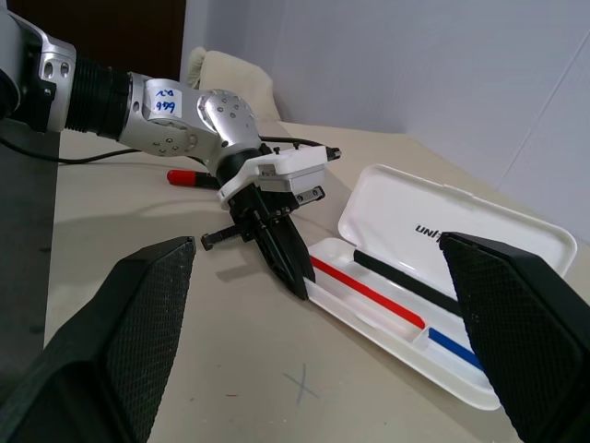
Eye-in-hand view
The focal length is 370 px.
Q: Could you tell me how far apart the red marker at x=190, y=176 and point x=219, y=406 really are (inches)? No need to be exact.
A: About 11 in, straight-line.
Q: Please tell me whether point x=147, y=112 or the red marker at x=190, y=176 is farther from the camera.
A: The red marker at x=190, y=176 lies farther out.
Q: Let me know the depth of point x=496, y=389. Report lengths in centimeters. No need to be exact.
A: The depth is 8 cm.
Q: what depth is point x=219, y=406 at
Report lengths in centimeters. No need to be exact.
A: It's 22 cm away.
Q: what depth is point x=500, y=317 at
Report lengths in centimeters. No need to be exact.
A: I'd say 7 cm.
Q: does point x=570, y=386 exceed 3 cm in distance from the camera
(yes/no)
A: Yes
